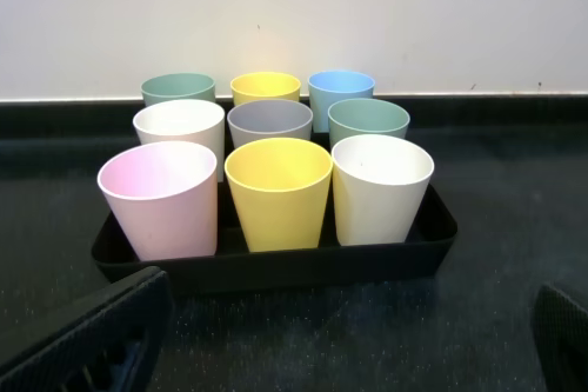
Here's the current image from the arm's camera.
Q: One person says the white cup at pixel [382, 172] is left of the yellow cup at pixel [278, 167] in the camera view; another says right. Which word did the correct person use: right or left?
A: Right.
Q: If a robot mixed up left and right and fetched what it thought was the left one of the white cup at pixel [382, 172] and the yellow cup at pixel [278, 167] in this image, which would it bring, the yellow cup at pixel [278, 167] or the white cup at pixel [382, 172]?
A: The white cup.
